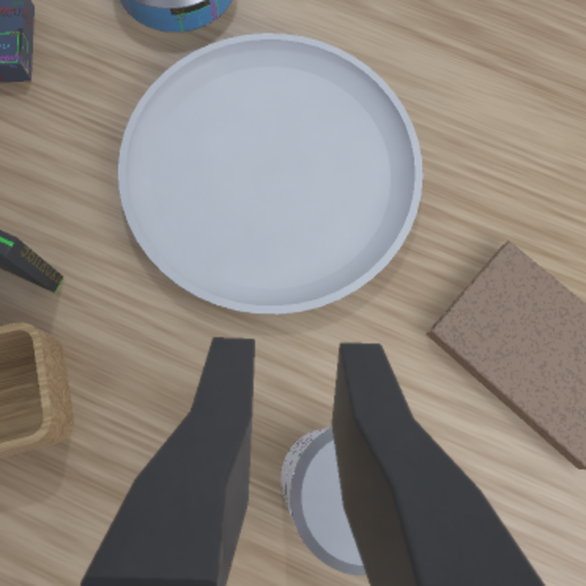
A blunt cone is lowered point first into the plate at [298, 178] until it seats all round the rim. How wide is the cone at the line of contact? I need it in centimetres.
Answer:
About 18.0 cm.
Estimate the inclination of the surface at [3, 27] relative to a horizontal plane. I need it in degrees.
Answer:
About 0 degrees.
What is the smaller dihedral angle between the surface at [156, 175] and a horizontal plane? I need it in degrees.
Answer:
About 2 degrees.
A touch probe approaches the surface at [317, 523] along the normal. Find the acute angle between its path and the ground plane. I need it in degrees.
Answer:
About 89 degrees.
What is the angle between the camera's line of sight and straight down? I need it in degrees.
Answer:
About 13 degrees.
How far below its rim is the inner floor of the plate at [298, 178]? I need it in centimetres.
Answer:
About 1.3 cm.
